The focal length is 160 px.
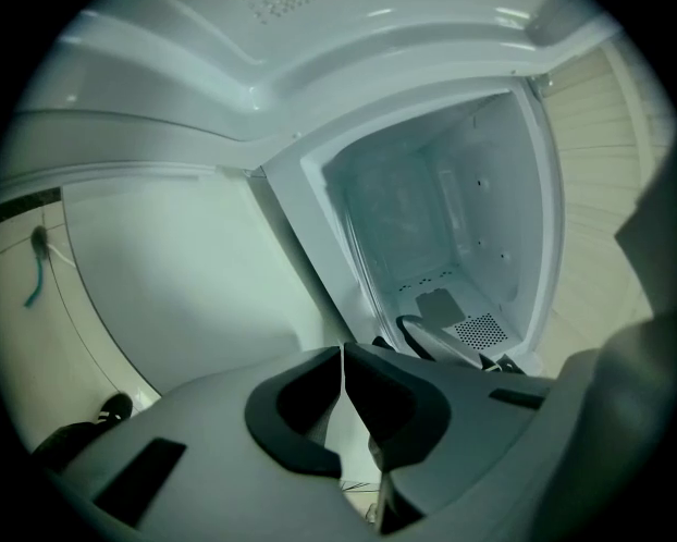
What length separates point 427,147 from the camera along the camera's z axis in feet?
0.72

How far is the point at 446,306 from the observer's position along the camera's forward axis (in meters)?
0.27

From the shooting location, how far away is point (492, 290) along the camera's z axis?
0.22 meters

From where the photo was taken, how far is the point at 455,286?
11.31 inches

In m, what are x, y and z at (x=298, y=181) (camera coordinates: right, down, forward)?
(-0.026, -0.058, 0.097)

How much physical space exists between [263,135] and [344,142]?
0.05 m

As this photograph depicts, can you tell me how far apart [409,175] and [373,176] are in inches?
2.79

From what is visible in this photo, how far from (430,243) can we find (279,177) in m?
0.33

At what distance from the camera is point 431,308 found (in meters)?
0.28

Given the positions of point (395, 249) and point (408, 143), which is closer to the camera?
point (408, 143)

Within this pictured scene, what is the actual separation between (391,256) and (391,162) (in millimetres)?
195

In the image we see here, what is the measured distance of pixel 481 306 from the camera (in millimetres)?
223

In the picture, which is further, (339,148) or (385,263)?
(385,263)

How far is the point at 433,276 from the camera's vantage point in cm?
33.5

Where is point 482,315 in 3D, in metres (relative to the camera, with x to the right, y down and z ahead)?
(0.234, 0.073, 0.210)

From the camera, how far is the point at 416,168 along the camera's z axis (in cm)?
26.6

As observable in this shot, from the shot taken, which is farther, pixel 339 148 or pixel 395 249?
pixel 395 249

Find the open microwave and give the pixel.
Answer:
(451, 208)
